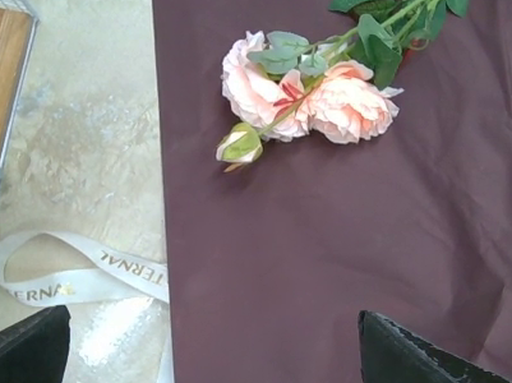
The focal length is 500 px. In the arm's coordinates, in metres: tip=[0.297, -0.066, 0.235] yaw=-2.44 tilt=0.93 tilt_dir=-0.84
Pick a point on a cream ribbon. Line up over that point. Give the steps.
Cream ribbon: at (121, 275)
Spot straight below the gripper: (234, 298)
Offset right in the image ≈ -0.081 m
Offset up in the image ≈ 0.017 m
Image right, in the arm's axes = (cos(yaw), sin(yaw)) = (cos(-2.44), sin(-2.44)) = (-0.764, -0.645)
Image up, in the arm's axes = (-sin(yaw), cos(yaw)) = (0.645, -0.764)
Move = offset right × image right + offset up × image up = -0.081 × (-0.764, -0.645) + 0.017 × (0.645, -0.764) = (0.073, 0.039) m
Goal = tip + move = (0.297, -0.066) + (0.073, 0.039) = (0.370, -0.027) m
Distance to move = √(0.073² + 0.039²) = 0.083 m
Already lined up (within 0.02 m)? 0.083 ≥ 0.02, so no
